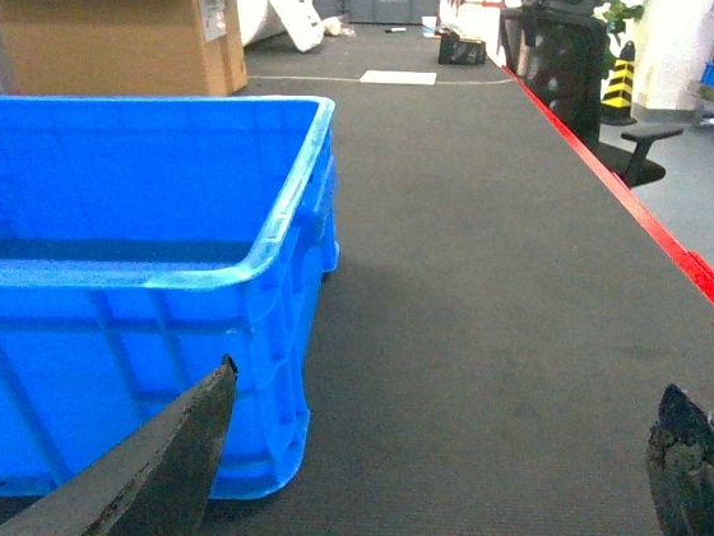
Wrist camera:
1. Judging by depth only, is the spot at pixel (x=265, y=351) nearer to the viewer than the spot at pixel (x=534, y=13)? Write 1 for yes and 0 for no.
1
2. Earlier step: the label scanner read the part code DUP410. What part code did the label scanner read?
The label scanner read the part code DUP410.
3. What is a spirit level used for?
A spirit level is used to check whether a surface is level or upright.
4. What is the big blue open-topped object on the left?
A plastic storage bin.
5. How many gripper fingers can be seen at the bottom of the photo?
Two gripper fingers can be seen.
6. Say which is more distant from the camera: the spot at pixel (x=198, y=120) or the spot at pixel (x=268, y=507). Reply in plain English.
The spot at pixel (x=198, y=120) sits farther back.
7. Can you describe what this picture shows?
A blue plastic bin sits on a dark grey surface between two dark gripper fingers, with a cardboard box, a red line along the right edge and a black chair farther back.
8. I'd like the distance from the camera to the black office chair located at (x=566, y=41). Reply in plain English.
The depth is 146.2 centimeters.
